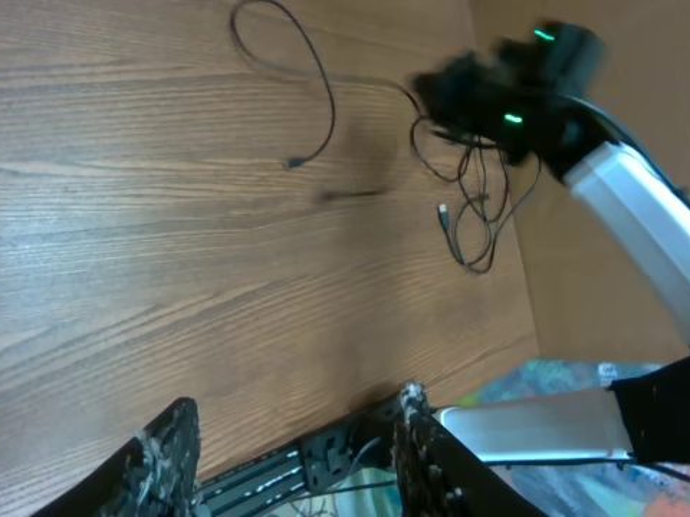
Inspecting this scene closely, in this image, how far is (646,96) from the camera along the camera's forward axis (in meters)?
0.835

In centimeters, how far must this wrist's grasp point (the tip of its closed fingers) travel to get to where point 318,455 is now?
53.5

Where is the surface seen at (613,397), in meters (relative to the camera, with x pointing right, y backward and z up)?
(0.211, -0.385, -0.110)

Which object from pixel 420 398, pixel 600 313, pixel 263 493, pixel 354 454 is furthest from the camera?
pixel 600 313

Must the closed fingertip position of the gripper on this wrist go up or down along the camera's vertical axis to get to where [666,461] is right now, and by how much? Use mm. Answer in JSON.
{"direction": "down", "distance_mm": 111}

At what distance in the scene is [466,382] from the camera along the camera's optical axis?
2.767 feet

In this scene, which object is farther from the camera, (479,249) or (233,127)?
(479,249)

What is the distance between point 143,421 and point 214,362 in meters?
0.100

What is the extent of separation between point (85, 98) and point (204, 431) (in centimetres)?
39.1

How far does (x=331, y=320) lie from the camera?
2.171ft

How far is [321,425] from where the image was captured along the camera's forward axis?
0.626 metres

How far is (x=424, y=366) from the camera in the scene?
77.7cm

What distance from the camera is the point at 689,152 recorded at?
806mm

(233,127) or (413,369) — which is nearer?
(233,127)

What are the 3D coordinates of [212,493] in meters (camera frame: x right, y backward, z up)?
(-0.146, -0.497, -0.257)

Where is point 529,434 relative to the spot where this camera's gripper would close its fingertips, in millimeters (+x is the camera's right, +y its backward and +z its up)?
(174, -337, -124)

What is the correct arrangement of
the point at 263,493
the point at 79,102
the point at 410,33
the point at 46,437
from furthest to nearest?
the point at 410,33
the point at 263,493
the point at 79,102
the point at 46,437

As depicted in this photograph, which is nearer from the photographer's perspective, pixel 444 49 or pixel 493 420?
pixel 493 420

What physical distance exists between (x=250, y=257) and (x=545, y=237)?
2.171ft

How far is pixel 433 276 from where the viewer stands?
0.823 meters

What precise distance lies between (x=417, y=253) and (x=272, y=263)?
0.957ft

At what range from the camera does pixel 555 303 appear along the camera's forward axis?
3.244ft

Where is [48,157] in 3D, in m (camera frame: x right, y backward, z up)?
(-0.301, -0.447, 0.103)

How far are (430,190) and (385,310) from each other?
25.0 centimetres

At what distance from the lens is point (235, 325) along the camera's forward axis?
0.561 metres

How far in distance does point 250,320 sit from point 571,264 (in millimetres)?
685

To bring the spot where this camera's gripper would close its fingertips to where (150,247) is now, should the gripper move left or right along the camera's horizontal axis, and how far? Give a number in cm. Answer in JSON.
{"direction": "left", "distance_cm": 20.8}
